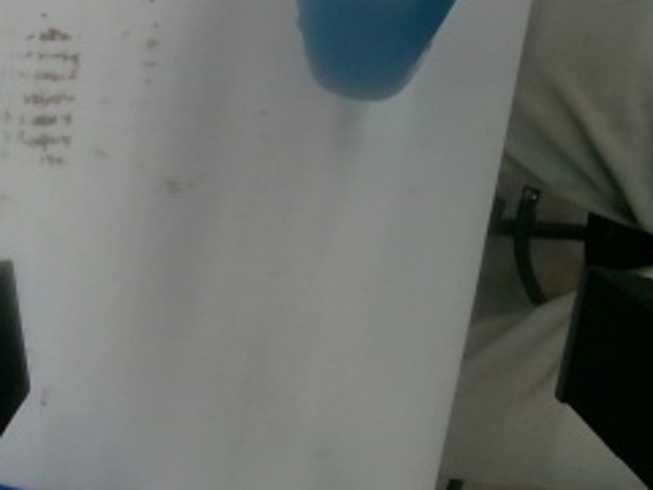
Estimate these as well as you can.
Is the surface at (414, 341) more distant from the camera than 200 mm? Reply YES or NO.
YES
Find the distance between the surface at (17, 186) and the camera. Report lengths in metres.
It's about 0.306 m away.
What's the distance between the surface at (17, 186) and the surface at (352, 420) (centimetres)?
Close to 22.3 cm.
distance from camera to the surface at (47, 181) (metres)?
The camera is 0.307 m from the surface at (47, 181).
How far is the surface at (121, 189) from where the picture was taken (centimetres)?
The surface at (121, 189) sits about 30.8 cm away.
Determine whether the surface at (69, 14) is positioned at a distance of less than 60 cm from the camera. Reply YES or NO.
YES
